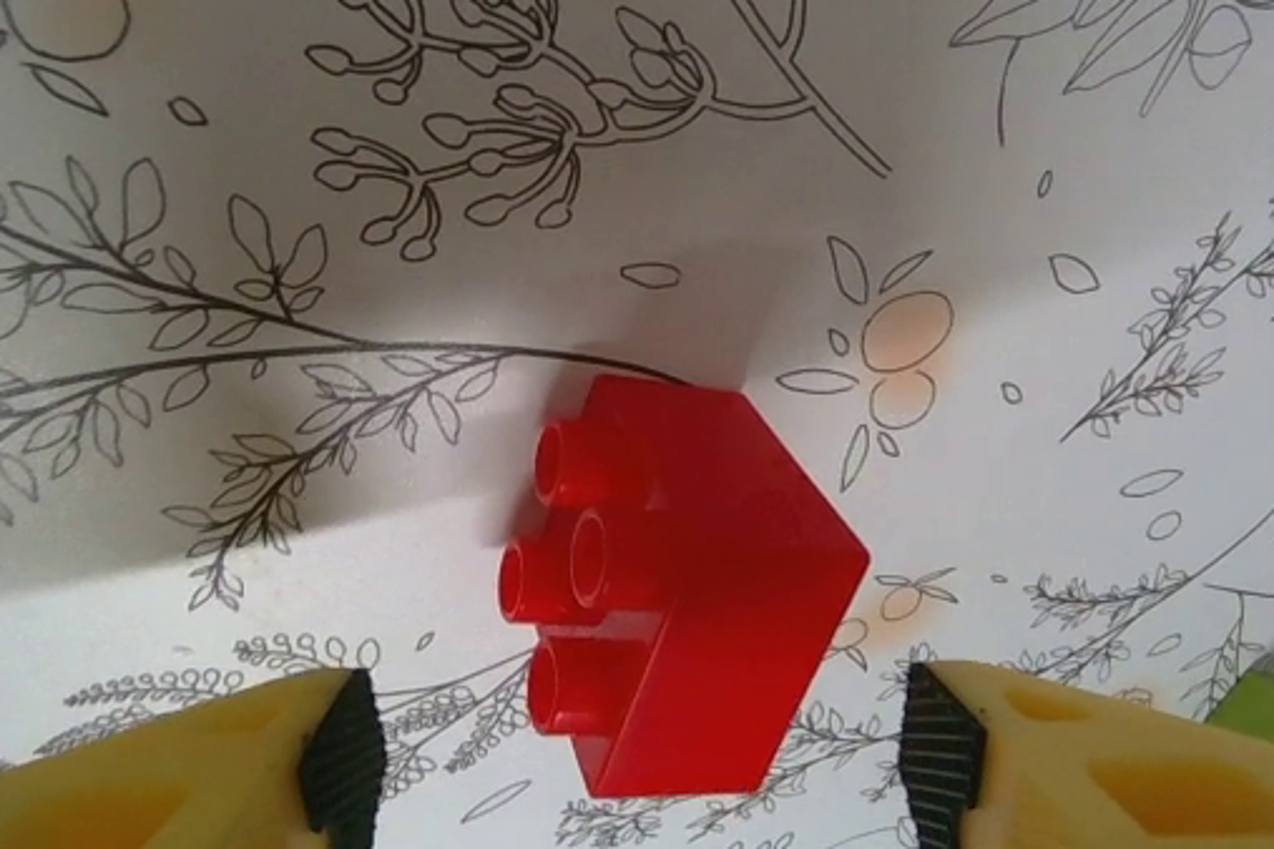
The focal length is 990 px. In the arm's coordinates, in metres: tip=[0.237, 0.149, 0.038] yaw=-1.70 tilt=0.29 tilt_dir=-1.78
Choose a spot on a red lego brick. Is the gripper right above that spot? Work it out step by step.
Red lego brick: at (689, 573)
Where the gripper would land: (645, 709)
Error right in the image ≈ 0.004 m
Error up in the image ≈ 0.018 m
Image right, in the arm's axes = (cos(yaw), sin(yaw)) = (cos(-1.70), sin(-1.70)) = (-0.129, -0.992)
Image up, in the arm's axes = (-sin(yaw), cos(yaw)) = (0.992, -0.129)
Move = error right · image right + error up · image up = 0.004 · (-0.129, -0.992) + 0.018 · (0.992, -0.129) = (0.017, -0.006) m
New position = tip + move = (0.237, 0.149) + (0.017, -0.006) = (0.254, 0.143) m
Distance to move = √(0.017² + (-0.006)²) = 0.018 m
Lined up (within 0.02 m)? 0.018 < 0.02, so yes
